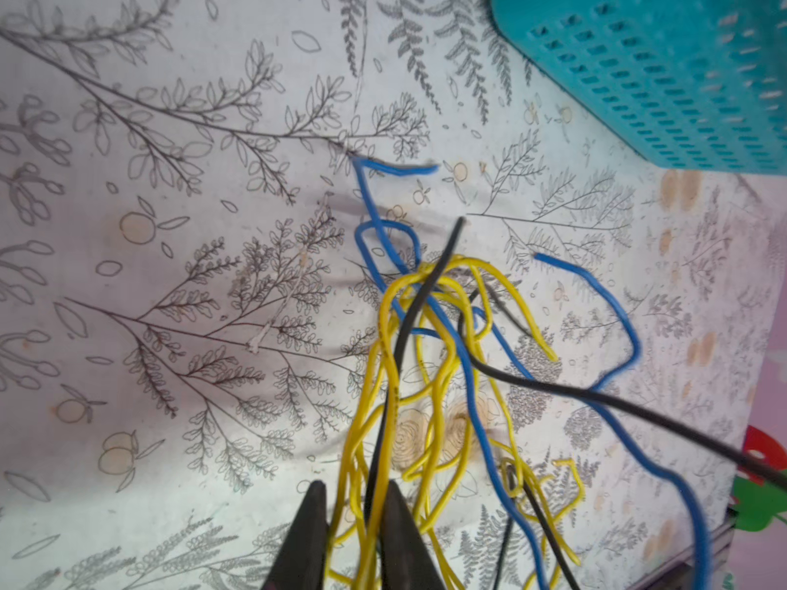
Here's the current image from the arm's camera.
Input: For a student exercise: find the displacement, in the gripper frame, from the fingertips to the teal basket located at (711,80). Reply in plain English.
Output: Estimate: 145 millimeters to the right, 105 millimeters up and 94 millimeters forward.
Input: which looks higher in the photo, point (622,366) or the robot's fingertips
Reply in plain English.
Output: Point (622,366) is higher in the photo.
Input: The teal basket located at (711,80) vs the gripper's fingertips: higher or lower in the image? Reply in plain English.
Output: In the image, the teal basket located at (711,80) appears higher than the gripper's fingertips.
